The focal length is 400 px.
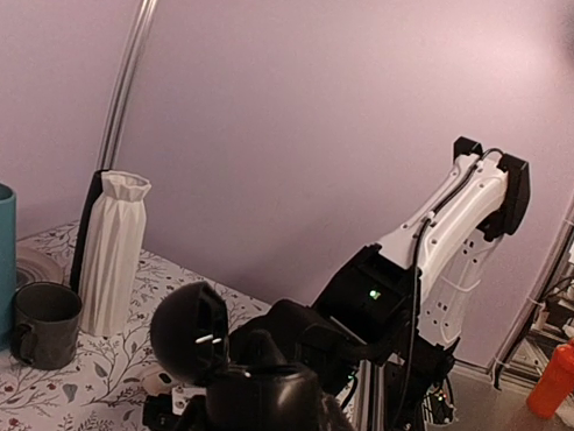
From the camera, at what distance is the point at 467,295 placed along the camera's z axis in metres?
0.502

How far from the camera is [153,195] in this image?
35.11 inches

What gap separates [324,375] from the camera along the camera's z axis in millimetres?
300

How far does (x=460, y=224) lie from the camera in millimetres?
365

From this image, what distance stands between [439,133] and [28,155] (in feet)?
2.617

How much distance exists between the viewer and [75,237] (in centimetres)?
78.5

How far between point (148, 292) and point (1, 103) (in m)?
0.436

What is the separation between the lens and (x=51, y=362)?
419 millimetres

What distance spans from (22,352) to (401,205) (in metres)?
0.689

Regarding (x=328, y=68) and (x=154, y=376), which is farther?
(x=328, y=68)

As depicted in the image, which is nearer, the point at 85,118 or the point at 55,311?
the point at 55,311

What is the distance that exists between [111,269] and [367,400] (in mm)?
446

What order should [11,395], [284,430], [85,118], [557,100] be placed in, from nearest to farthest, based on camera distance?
[284,430]
[11,395]
[557,100]
[85,118]

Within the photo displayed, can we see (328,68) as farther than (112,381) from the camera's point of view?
Yes

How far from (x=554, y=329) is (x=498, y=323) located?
619 millimetres

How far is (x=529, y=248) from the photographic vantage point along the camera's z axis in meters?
0.721

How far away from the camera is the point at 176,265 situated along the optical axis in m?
0.844

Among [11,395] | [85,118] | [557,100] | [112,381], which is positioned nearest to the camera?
[11,395]

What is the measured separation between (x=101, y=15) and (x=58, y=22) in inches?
4.84

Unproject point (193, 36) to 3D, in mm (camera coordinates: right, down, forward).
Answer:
(-202, -396, 801)

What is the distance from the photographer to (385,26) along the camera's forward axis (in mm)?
709

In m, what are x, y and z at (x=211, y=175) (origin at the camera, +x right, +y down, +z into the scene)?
(-0.164, -0.087, 0.849)

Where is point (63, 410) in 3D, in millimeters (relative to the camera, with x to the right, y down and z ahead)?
(-258, 231, 375)
